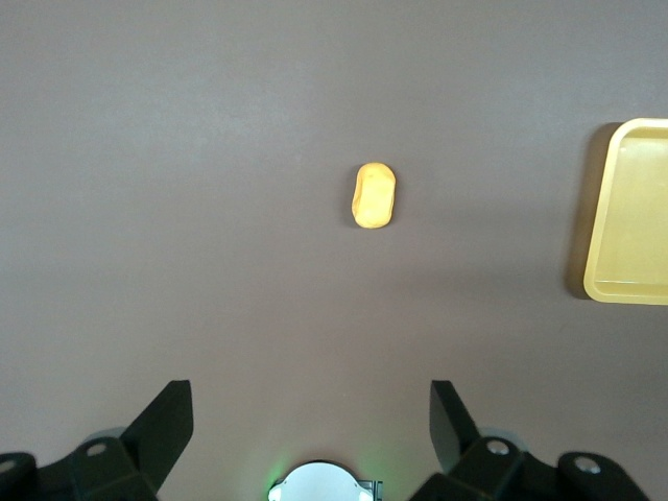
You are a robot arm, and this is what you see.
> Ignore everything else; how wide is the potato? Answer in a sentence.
The potato has a width of 6 cm.
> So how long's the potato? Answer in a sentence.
The maximum extent of the potato is roughly 9 cm.
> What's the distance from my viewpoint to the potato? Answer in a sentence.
The distance from the camera to the potato is 56 cm.
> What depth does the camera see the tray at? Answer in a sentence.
The depth at the tray is 59 cm.
